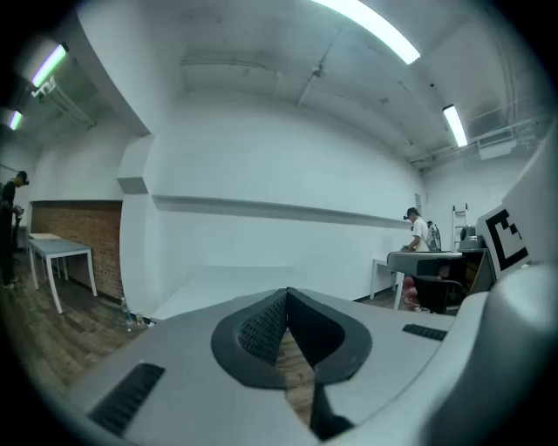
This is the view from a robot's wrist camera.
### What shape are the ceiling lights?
They are long, narrow strips.

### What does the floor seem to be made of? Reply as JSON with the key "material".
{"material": "wood"}

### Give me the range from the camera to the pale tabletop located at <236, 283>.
Close to 0.97 meters.

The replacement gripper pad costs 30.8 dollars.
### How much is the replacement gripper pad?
The replacement gripper pad costs 30.8 dollars.

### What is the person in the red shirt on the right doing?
The shirt is white, not red.

